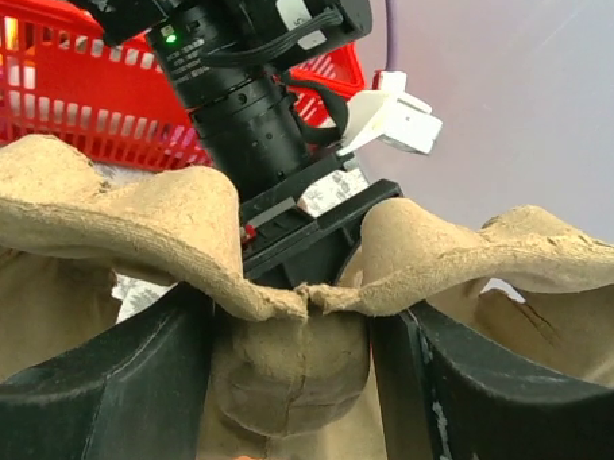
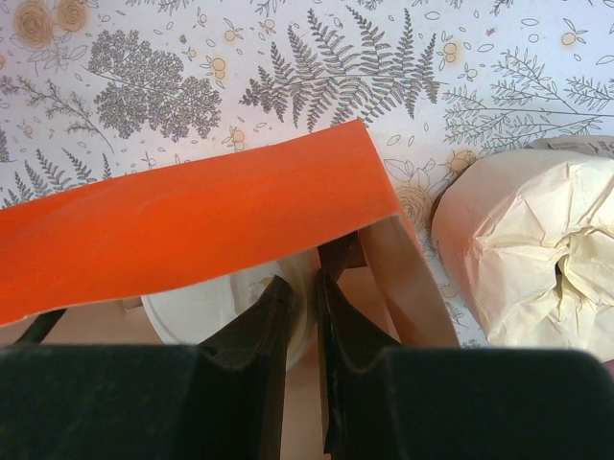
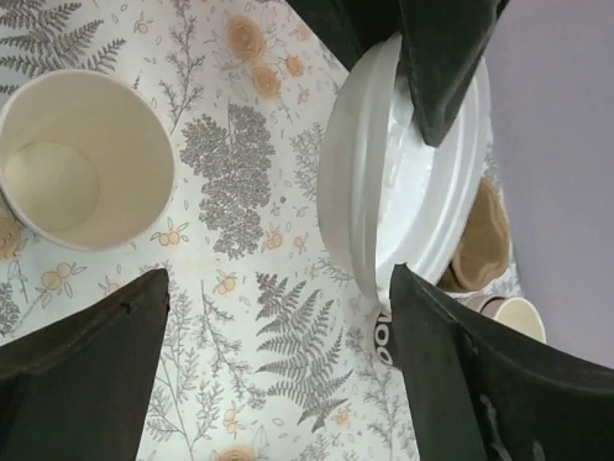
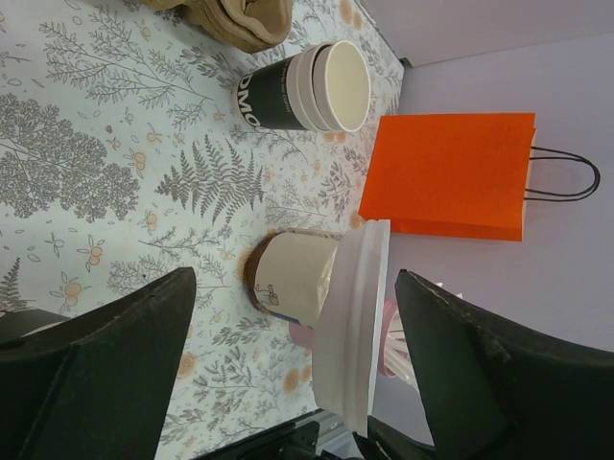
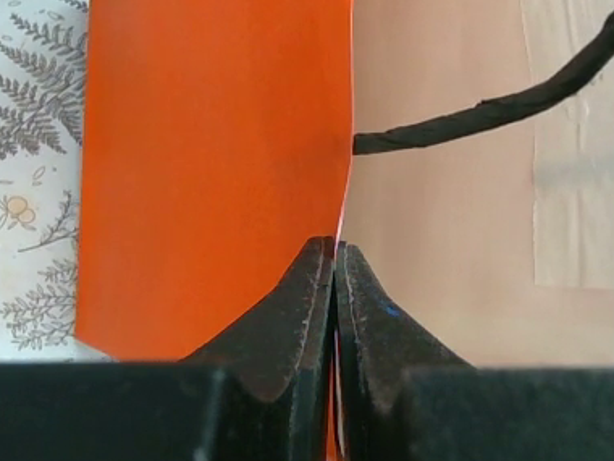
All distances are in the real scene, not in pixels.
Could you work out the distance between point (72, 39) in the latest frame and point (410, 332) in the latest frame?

356 mm

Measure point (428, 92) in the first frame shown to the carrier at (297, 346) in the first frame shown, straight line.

769 mm

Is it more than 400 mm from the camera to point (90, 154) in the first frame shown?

Yes

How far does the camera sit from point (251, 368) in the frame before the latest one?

512 mm

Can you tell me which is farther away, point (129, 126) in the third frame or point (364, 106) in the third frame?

Point (129, 126) in the third frame

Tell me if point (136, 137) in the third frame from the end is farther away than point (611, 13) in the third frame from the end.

No

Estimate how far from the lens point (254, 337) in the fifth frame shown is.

89 mm

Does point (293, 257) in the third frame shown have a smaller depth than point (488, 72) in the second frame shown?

No

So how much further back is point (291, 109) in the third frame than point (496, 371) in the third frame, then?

368 mm

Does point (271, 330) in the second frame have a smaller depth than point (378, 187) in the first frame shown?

Yes

